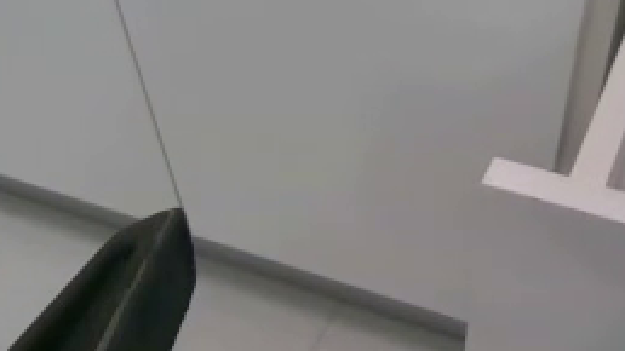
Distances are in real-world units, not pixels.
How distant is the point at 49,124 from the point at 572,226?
0.706m

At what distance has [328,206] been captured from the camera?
77.5cm

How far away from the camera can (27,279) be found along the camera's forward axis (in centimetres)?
102.9

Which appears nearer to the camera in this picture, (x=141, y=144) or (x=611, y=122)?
(x=611, y=122)

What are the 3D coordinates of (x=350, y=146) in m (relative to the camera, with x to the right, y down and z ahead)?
(0.035, -0.025, 0.708)

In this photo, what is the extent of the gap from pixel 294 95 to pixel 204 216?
0.780 feet

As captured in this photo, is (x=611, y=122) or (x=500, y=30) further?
(x=500, y=30)

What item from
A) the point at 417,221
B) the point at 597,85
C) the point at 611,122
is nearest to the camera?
the point at 611,122

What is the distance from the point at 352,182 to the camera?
0.739 m

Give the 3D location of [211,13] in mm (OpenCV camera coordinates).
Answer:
(-79, -130, 681)

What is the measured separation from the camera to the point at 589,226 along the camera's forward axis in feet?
0.994

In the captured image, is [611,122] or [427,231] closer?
[611,122]

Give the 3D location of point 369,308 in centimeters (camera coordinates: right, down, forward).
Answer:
(6.8, 15.8, 92.9)

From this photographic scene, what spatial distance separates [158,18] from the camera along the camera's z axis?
71.1cm

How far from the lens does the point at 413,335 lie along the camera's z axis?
2.939ft

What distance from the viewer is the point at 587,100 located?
563mm

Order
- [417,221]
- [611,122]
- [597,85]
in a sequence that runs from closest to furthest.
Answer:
1. [611,122]
2. [597,85]
3. [417,221]

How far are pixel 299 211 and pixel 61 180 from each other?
1.043 feet

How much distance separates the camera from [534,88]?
22.84 inches

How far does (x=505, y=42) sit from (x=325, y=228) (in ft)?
0.995

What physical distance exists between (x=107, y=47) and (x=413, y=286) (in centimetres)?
36.6

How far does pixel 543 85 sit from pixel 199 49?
0.301 metres

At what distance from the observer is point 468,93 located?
0.611 meters
